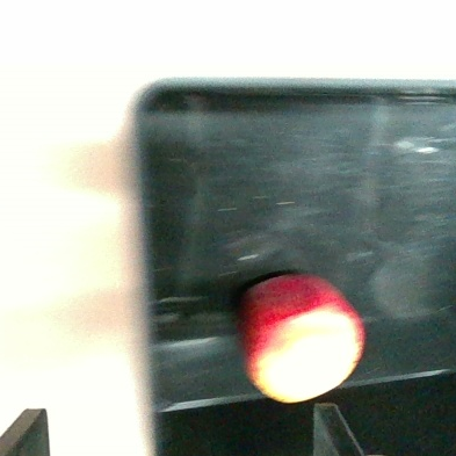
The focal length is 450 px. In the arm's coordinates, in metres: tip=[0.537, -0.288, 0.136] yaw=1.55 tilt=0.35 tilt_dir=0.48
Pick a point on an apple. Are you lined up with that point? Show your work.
Apple: at (303, 338)
Spot straight below the gripper: (158, 262)
Gap right in the picture ≈ 0.077 m
Gap up in the picture ≈ -0.026 m
Picture right, in the arm's axes = (cos(yaw), sin(yaw)) = (cos(1.55), sin(1.55)) = (0.021, 1.000)
Picture up, in the arm's axes = (-sin(yaw), cos(yaw)) = (-1.000, 0.021)
Move = gap right · picture right + gap up · picture up = 0.077 · (0.021, 1.000) + (-0.026) · (-1.000, 0.021) = (0.028, 0.076) m
New position = tip + move = (0.537, -0.288) + (0.028, 0.076) = (0.565, -0.212) m
Length of the move = √(0.028² + 0.076²) = 0.081 m
Lined up (within 0.02 m)? 0.081 ≥ 0.02, so no
